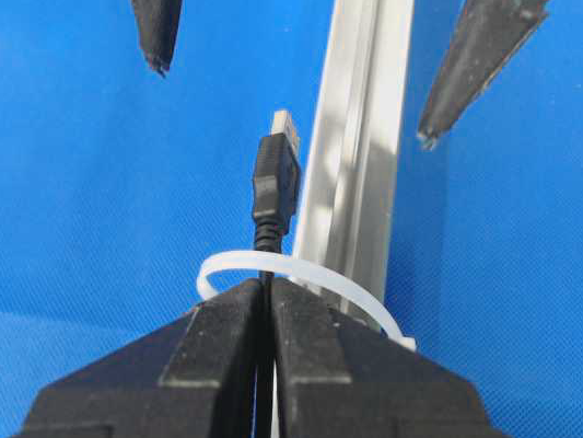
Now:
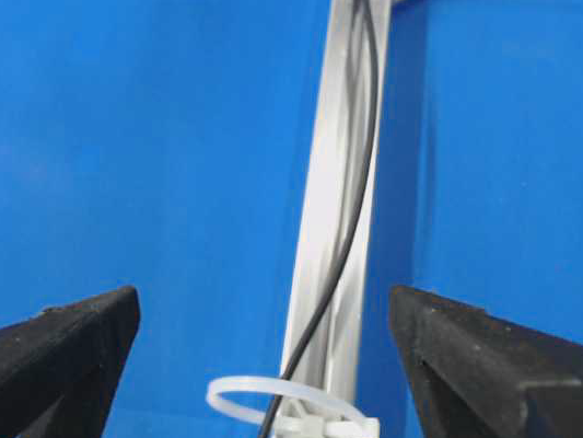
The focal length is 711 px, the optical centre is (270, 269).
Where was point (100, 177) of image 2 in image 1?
[69, 62]
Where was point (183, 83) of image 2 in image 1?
out of view
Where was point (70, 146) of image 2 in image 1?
[36, 25]
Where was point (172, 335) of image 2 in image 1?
[150, 244]
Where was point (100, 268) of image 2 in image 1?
[65, 164]
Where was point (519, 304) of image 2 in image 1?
[572, 222]
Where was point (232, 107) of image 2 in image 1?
out of view
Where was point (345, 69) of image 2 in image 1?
out of view
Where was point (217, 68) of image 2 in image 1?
out of view
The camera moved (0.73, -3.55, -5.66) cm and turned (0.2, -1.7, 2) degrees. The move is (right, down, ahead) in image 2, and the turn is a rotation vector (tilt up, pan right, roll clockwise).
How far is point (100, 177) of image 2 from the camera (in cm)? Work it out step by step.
Match in image 1: (69, 62)
Lens distortion: small
Without the rotation = (69, 62) rotated by (-0.2, 1.7, -2) degrees = (85, 73)
Shift in y = 73 - 177 = -104 px
Pixels from centre = 73 - 269 = -196 px
Depth = (focal length * move down - pixels from centre * move ahead) / shift = (711 * (-3.55) - (-196) * (-5.66)) / (-104) = (-2524.05 - 1109.36) / (-104) = -3633.41 / (-104) = 34.9 cm
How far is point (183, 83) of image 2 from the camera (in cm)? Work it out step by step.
Match in image 1: out of view, so can't triangulate
Estimated depth ≈ 36.9 cm
